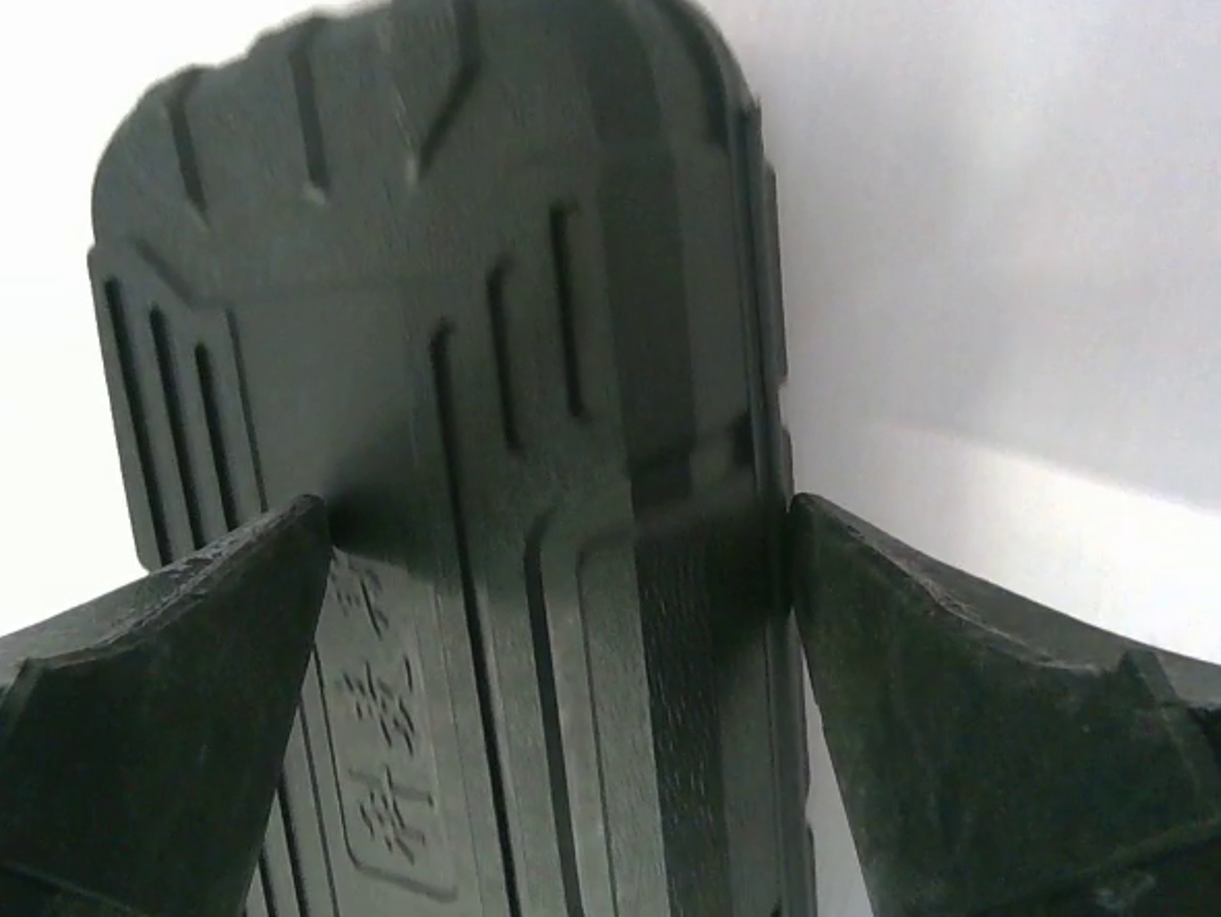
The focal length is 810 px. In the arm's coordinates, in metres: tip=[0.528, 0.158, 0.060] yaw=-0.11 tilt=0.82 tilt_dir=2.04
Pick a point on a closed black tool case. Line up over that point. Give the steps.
Closed black tool case: pixel (437, 234)
Where the gripper would land: (555, 511)
Offset right in the picture ≈ -0.008 m
Offset up in the picture ≈ 0.049 m
Picture right, in the arm's axes = (cos(yaw), sin(yaw)) = (cos(-0.11), sin(-0.11)) = (0.994, -0.110)
Picture up, in the arm's axes = (-sin(yaw), cos(yaw)) = (0.110, 0.994)
Move = offset right × picture right + offset up × picture up = -0.008 × (0.994, -0.110) + 0.049 × (0.110, 0.994) = (-0.003, 0.050) m
Target = tip + move = (0.528, 0.158) + (-0.003, 0.050) = (0.525, 0.208) m
Distance to move = √((-0.003)² + 0.050²) = 0.050 m
Lined up before the move (within 0.02 m)? 0.050 ≥ 0.02, so no
